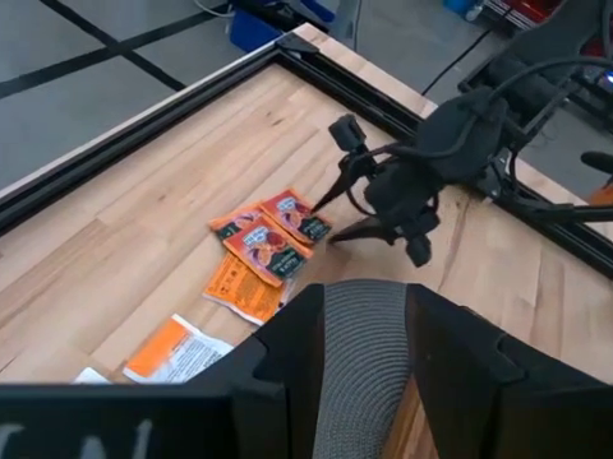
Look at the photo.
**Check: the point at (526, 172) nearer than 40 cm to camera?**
No

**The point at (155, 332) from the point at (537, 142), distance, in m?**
3.062

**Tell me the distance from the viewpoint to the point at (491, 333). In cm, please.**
7.4

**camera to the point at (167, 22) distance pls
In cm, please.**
216.7

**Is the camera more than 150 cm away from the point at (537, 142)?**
Yes

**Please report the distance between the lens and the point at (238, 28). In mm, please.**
2190

